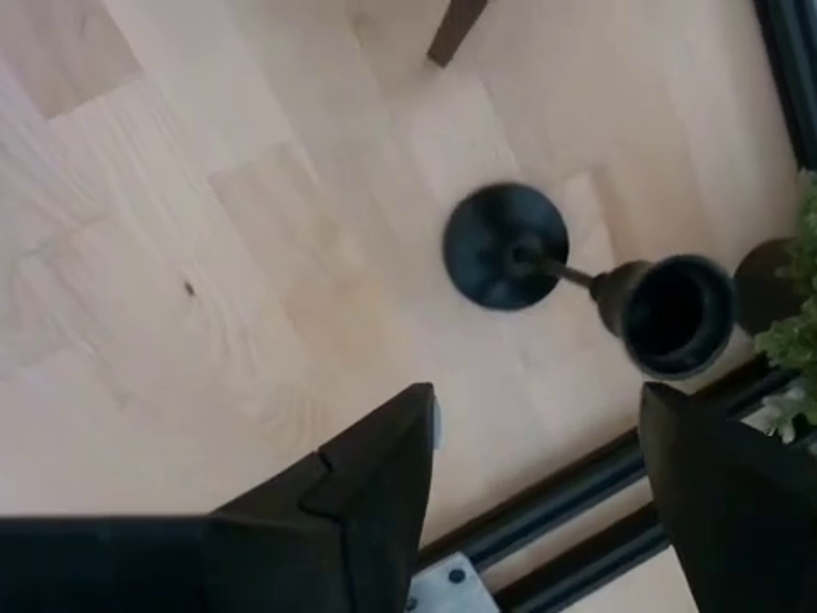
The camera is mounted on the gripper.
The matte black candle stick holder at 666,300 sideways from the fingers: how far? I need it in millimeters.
39 mm right

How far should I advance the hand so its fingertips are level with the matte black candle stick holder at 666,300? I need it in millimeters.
roughly 42 mm

